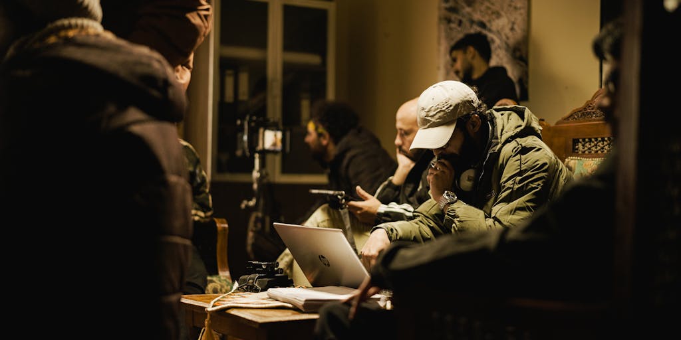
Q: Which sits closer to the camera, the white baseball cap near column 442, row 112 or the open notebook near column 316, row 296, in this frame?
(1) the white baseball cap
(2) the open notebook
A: 2
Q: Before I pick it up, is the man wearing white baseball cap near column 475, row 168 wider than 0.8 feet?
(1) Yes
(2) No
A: 1
